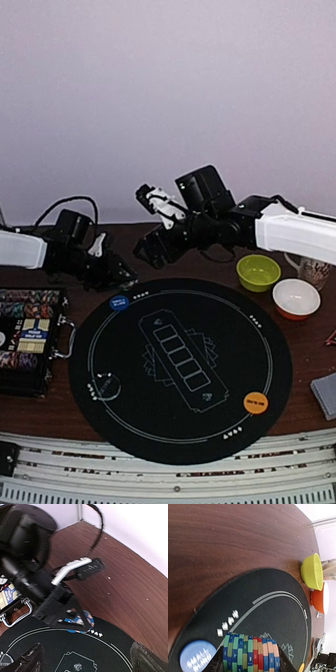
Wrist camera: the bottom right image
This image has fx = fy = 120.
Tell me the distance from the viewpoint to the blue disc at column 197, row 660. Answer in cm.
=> About 10.6 cm.
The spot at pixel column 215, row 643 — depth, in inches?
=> About 5.0 in.
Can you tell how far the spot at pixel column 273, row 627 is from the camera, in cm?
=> That's 21.3 cm.
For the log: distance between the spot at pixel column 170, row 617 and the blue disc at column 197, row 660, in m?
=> About 0.057 m.
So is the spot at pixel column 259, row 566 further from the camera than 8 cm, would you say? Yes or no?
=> yes
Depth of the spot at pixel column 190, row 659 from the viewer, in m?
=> It's 0.101 m away.
